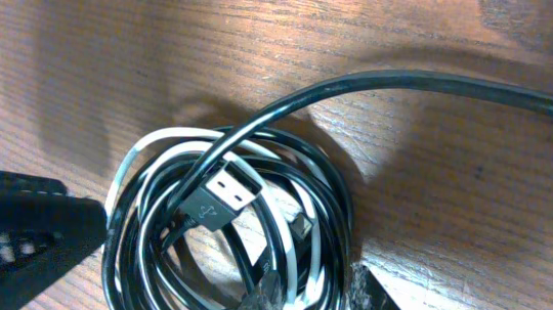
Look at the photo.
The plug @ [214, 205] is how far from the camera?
Roughly 4.1 in
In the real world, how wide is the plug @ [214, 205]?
Roughly 0.6 in
